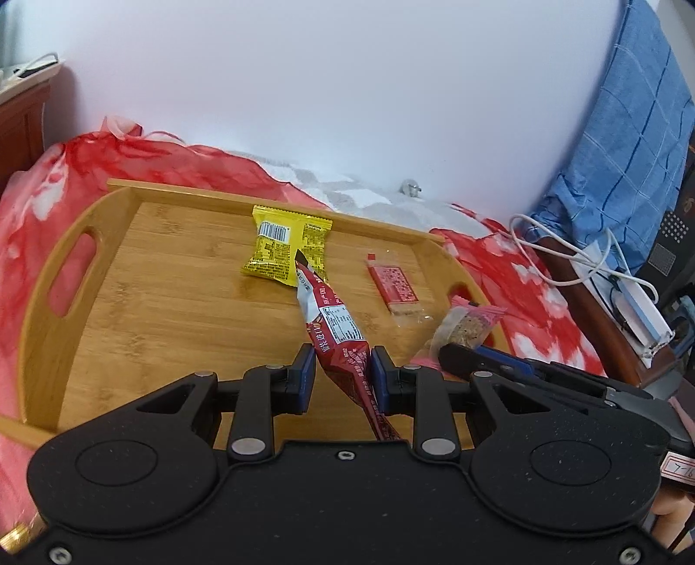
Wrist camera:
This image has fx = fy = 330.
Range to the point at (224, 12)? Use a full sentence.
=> Looking through the camera, the point at (224, 12) is about 318 mm away.
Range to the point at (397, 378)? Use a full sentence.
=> Looking through the camera, the point at (397, 378) is about 106 mm away.
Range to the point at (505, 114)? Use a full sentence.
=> Looking through the camera, the point at (505, 114) is about 485 mm away.
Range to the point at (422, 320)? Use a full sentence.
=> Looking through the camera, the point at (422, 320) is about 286 mm away.
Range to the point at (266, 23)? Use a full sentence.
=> Looking through the camera, the point at (266, 23) is about 344 mm away.
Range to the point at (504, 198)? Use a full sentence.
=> Looking through the camera, the point at (504, 198) is about 623 mm away.
